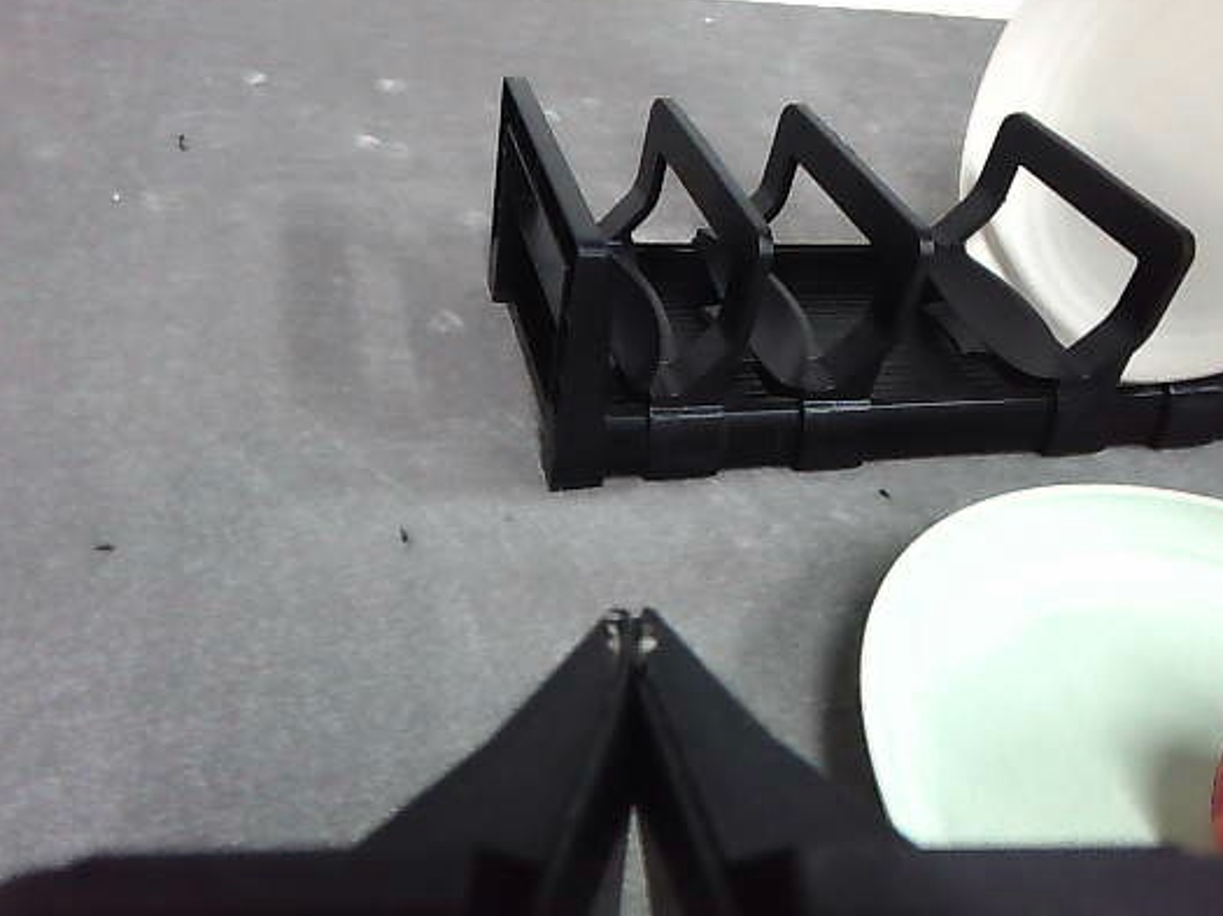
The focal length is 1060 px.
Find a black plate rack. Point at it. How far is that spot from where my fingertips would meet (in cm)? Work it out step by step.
Where the fingertips would meet: pixel (629, 646), depth ≈ 13.3 cm
Black plate rack: pixel (713, 350), depth ≈ 31.3 cm
Ahead = object depth - fingertip depth = 31.3 - 13.3 = 18.0 cm
Right of the fingertips ≈ 2.5 cm
Down from the fingertips ≈ -5.1 cm
Straight-line distance = sqrt(ahead^2 + right^2 + down^2) = sqrt(18.0^2 + 2.5^2 + (-5.1)^2) = 18.9 cm
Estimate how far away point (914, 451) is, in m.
0.34
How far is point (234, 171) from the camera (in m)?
0.43
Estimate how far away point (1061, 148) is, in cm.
37.8
